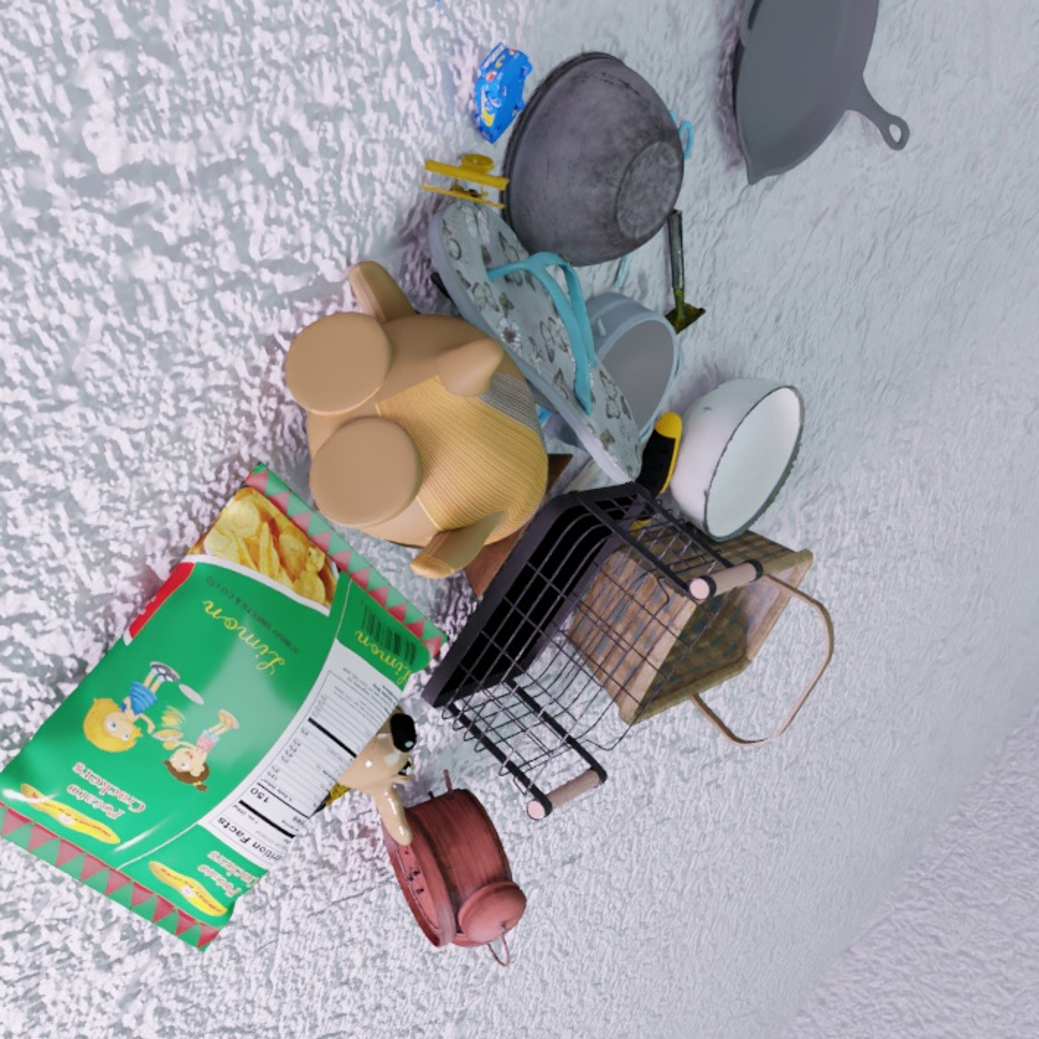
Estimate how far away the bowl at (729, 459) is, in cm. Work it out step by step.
Edge pixels: (735, 379), (735, 536)
True size parallel to the image plane ≈ 14.2 cm
Apparent size = 536 − 379 = 157 px
Focal length ≈ 1350 px
Depth = focal length × true size ÷ apparent size = 1350 × 14.2 ÷ 157 = 122.1 cm
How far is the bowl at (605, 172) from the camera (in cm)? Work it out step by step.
Edge pixels: (593, 52), (593, 265)
True size parallel to the image plane ≈ 14.2 cm
Apparent size = 265 − 52 = 213 px
Depth = focal length × true size ÷ apparent size = 1350 × 14.2 ÷ 213 = 90.0 cm
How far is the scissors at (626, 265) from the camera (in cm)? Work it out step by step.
Edge pixels: (691, 121), (620, 291)
True size parallel to the image plane ≈ 13.8 cm
Apparent size = √((691 − 620)² + (291 − 121)²) = 184 px
Depth = focal length × true size ÷ apparent size = 1350 × 13.8 ÷ 184 = 101.2 cm
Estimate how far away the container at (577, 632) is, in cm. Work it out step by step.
Edge pixels: (745, 559), (535, 820)
True size parallel to the image plane ≈ 26.1 cm
Apparent size = √((745 − 535)² + (820 − 559)²) = 335 px
Depth = focal length × true size ÷ apparent size = 1350 × 26.1 ÷ 335 = 105.2 cm
